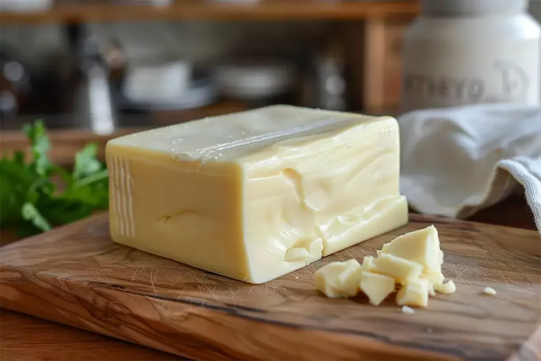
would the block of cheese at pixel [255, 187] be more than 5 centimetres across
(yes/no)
yes

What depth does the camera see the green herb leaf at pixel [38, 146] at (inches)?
approx. 24.3 inches

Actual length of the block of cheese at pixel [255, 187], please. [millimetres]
approx. 146 millimetres

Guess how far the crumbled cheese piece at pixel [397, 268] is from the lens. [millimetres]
approx. 448 millimetres

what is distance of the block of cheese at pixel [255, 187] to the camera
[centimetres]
approx. 47.1 centimetres

